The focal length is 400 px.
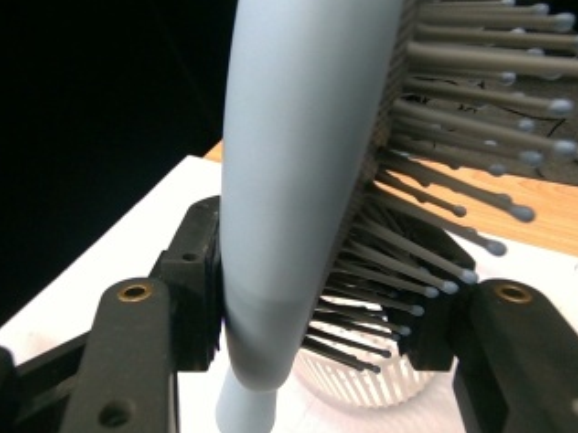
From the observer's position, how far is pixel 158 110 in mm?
1285

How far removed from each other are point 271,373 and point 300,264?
0.04 m

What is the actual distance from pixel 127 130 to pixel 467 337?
50.30 inches

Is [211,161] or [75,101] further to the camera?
[75,101]

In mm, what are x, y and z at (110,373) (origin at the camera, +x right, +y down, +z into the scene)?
(-24, 22, 53)

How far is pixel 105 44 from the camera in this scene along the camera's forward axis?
1098 millimetres

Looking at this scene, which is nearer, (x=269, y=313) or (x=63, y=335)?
(x=269, y=313)

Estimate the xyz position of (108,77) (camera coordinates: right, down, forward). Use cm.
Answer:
(-52.4, -40.5, 112.5)

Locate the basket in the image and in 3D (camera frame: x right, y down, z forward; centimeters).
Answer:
(370, 382), at (4.9, 10.2, 24.5)

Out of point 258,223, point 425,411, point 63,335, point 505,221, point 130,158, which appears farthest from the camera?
point 130,158

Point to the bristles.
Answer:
(465, 136)

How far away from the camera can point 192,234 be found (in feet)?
0.28

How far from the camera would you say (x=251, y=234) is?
0.216 feet

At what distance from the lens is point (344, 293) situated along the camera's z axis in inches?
3.45

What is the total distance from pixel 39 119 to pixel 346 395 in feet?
3.45

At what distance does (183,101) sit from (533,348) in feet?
4.69

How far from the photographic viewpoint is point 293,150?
0.06 m

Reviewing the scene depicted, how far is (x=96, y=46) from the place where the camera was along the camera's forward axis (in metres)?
1.07

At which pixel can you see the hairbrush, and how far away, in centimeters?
(297, 181), 5.8 centimeters

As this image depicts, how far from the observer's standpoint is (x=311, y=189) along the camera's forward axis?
0.06 meters
